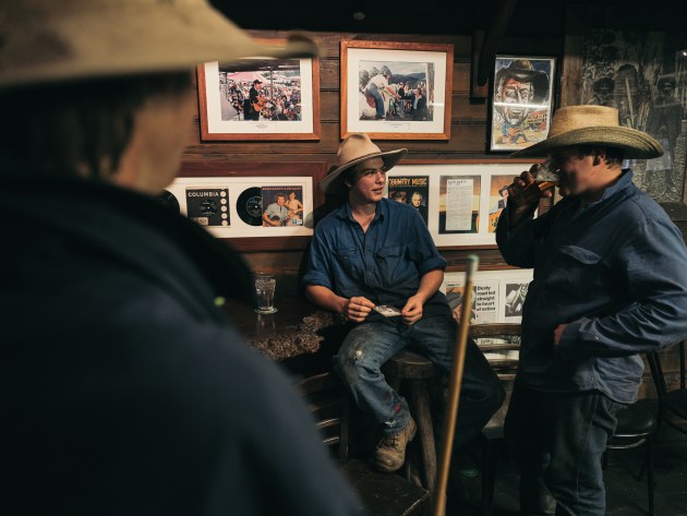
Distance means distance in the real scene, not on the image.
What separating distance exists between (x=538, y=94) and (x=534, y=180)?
1.02 meters

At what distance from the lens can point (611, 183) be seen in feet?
7.18

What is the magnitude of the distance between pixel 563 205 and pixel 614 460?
80.1 inches

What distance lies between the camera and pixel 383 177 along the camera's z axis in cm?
292

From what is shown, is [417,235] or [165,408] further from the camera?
[417,235]

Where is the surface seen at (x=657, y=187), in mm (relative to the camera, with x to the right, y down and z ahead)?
(2255, -510, 3457)

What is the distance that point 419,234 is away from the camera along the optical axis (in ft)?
9.89

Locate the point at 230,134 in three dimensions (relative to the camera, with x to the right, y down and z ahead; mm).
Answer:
(-701, -765, 2984)

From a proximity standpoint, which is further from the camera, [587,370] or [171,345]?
[587,370]

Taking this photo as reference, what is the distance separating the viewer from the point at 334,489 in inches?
21.8

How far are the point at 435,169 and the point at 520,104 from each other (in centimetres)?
72

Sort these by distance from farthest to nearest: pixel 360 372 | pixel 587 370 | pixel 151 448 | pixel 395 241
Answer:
pixel 395 241, pixel 360 372, pixel 587 370, pixel 151 448

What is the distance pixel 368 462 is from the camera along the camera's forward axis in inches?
101

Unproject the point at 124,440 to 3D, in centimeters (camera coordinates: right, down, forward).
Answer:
(-20, 17, 44)

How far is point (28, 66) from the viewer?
1.65 feet

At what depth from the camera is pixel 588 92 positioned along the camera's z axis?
10.6 feet

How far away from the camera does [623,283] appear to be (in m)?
2.06

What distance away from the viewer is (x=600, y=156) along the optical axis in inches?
86.7

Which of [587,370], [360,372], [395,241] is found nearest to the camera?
[587,370]

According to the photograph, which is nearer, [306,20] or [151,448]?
[151,448]

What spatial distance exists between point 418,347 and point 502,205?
1273mm

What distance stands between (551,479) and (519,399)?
1.30 ft

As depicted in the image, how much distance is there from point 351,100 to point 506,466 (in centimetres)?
272
